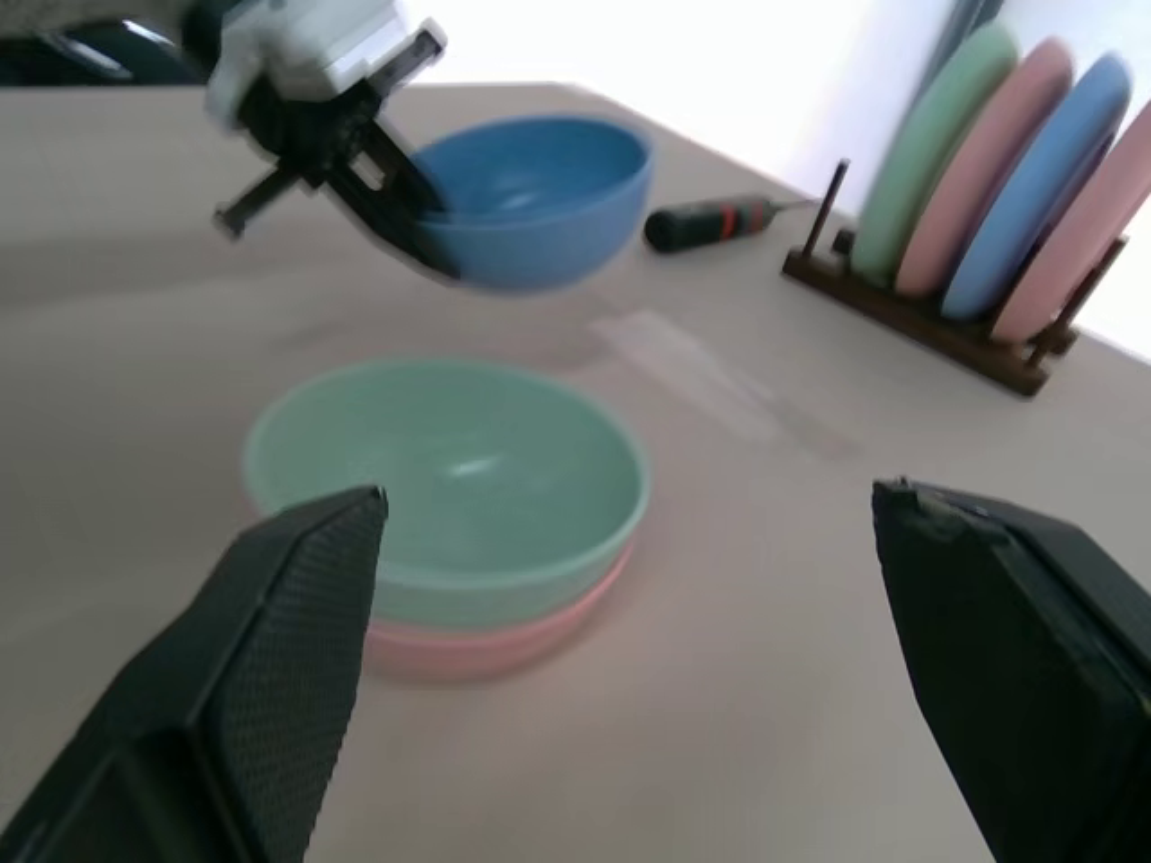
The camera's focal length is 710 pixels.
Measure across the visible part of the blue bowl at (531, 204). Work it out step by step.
True size: about 10.2 cm
Edges: (429, 216), (647, 191)
Apparent size = sqrt((647 - 429)^2 + (216 - 191)^2) = 219 px
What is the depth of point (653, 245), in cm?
57.3
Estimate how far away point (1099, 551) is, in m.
0.069
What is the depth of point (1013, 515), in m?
0.076
